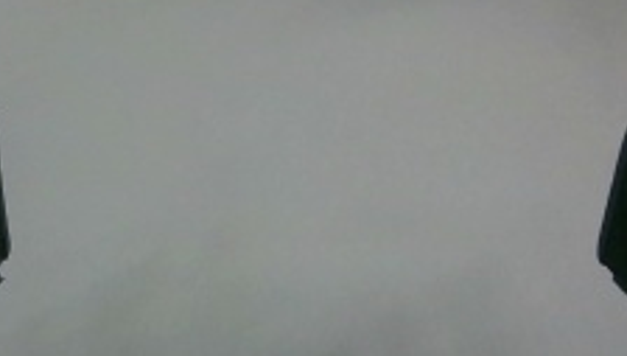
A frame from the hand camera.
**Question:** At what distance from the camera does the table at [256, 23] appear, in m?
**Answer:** 0.274 m

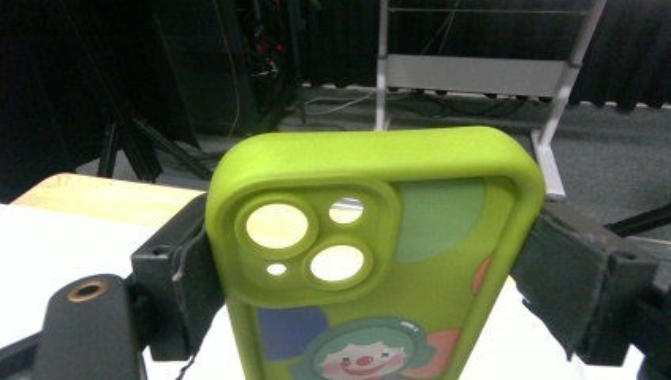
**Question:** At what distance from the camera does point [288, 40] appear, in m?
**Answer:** 1.859 m

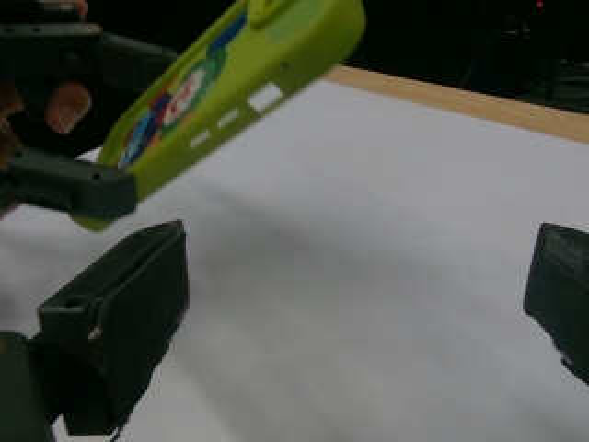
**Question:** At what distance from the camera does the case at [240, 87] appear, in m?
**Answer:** 0.123 m

